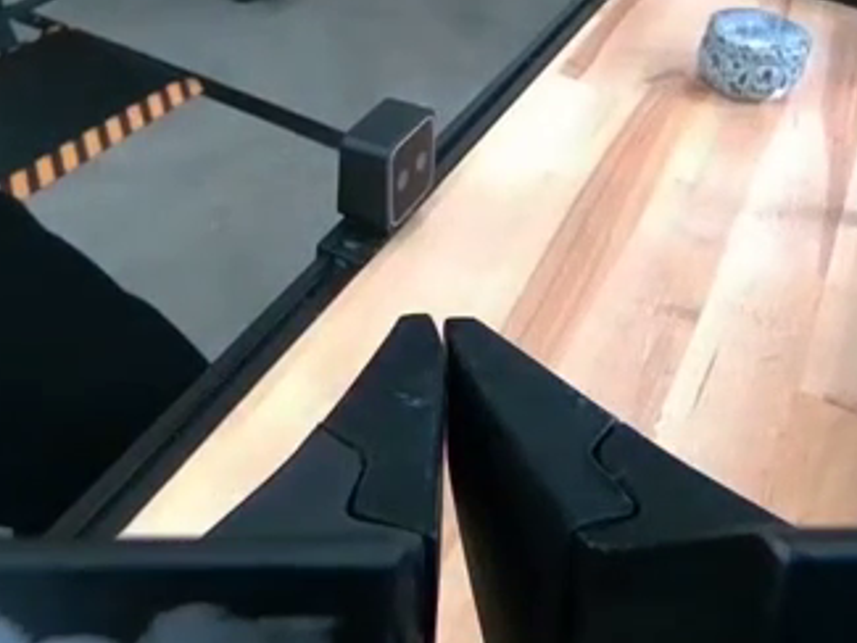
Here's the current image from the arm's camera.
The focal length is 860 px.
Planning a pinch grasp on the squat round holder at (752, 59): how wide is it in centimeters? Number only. 6.2
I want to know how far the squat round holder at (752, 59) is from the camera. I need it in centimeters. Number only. 50.8
